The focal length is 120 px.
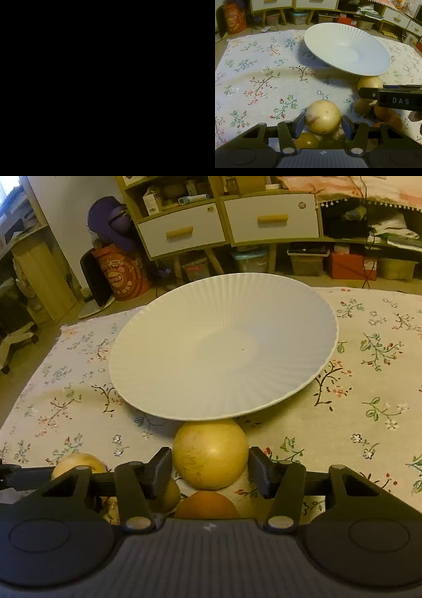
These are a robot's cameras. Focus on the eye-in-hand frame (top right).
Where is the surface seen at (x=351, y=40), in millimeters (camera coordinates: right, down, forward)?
(92, -126, 305)

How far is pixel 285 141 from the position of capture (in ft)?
0.226

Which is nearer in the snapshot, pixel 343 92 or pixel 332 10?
pixel 343 92

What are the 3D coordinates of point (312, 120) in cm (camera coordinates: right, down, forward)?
(-0.8, 4.6, 14.2)

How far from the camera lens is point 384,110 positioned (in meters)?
0.167

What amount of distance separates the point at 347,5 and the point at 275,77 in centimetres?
105.4

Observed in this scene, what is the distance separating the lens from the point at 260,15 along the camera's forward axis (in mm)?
858

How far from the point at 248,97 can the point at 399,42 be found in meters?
0.598

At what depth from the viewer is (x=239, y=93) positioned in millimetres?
177

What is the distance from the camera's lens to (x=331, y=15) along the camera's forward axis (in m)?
0.980

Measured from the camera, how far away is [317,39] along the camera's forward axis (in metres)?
0.264

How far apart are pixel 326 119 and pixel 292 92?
85 millimetres

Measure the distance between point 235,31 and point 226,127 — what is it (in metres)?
1.193

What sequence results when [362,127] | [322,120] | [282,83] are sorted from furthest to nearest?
[282,83]
[322,120]
[362,127]

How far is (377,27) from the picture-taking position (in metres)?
1.240

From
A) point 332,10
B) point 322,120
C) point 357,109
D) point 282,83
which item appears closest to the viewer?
point 322,120

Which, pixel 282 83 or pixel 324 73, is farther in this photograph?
pixel 324 73

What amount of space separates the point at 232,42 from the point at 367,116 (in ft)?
1.357

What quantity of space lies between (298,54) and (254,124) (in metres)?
0.173

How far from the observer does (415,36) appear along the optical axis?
1208mm

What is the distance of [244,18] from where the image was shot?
2.852 ft

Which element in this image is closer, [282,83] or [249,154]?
[249,154]

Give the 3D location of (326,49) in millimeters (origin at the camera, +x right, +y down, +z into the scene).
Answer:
(17, -80, 262)
